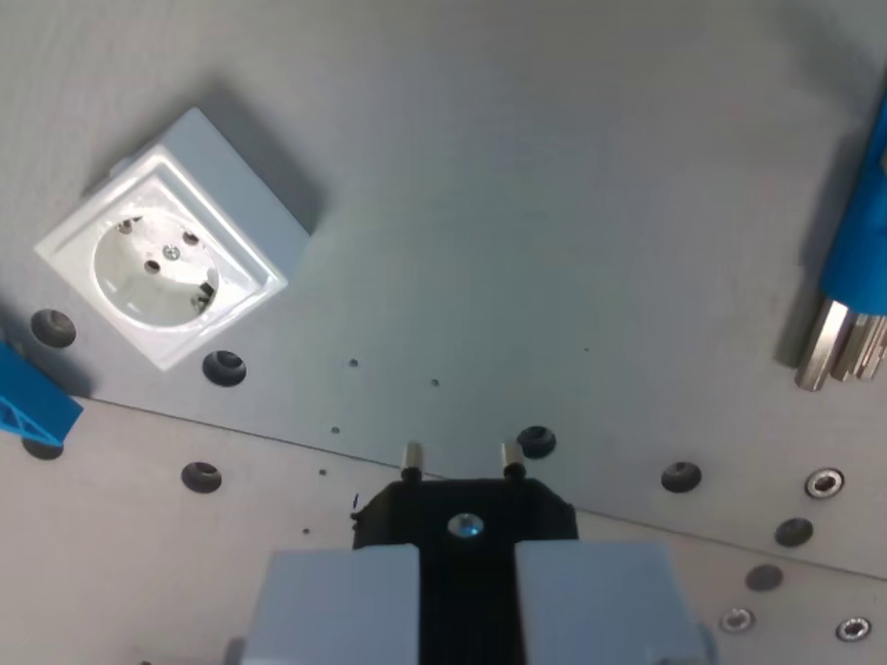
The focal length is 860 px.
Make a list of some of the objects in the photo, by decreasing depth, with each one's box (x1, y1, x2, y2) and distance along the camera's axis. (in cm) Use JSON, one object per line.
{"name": "blue plug", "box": [796, 100, 887, 391], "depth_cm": 34.2}
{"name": "blue plastic part", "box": [0, 342, 83, 447], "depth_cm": 33.8}
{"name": "white power socket", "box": [36, 108, 309, 370], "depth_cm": 29.6}

